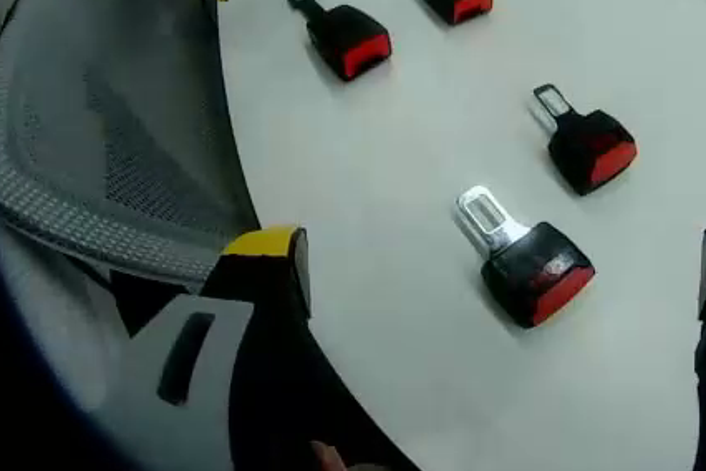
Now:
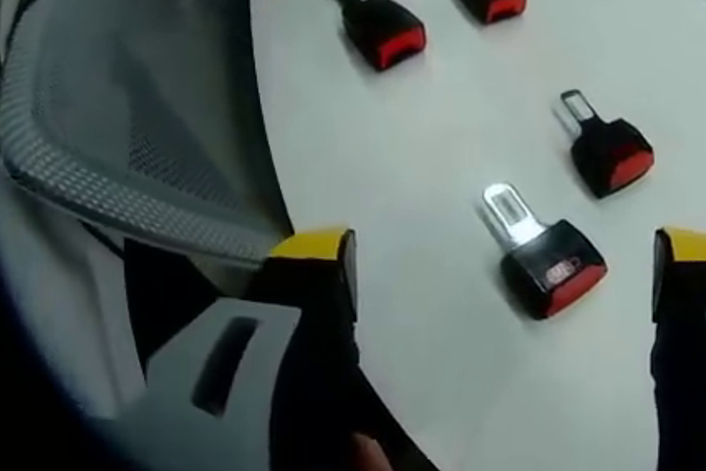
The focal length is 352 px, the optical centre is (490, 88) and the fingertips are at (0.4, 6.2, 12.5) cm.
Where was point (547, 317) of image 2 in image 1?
[535, 325]
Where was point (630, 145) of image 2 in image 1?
[610, 137]
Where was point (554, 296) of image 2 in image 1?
[540, 303]
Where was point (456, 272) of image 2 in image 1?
[435, 282]
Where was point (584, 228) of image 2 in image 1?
[566, 229]
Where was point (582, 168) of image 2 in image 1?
[561, 165]
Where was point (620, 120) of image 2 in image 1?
[598, 112]
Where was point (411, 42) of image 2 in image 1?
[377, 49]
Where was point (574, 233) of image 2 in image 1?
[556, 235]
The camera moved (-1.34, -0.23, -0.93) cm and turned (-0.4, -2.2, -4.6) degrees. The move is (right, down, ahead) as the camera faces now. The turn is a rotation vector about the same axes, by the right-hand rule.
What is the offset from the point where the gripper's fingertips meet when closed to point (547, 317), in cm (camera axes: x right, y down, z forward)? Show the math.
In image 1: (535, 325)
Lens distortion: too large to triangulate
Depth by eye: about 17.2 cm
Right of the camera: about 3.4 cm
Down from the camera: about 13.4 cm
Offset = (right, down, depth) - fingertips = (3.4, 13.4, 17.2) - (0.4, 6.2, 12.5) = (3.0, 7.2, 4.7) cm
Between the fingers? no
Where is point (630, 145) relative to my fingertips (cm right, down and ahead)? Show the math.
In image 1: (610, 137)
Lens distortion: too large to triangulate
Depth by eye: about 24.0 cm
Right of the camera: about 10.2 cm
Down from the camera: about 4.1 cm
Offset = (right, down, depth) - fingertips = (10.2, 4.1, 24.0) - (0.4, 6.2, 12.5) = (9.8, -2.1, 11.5) cm
Between the fingers? no
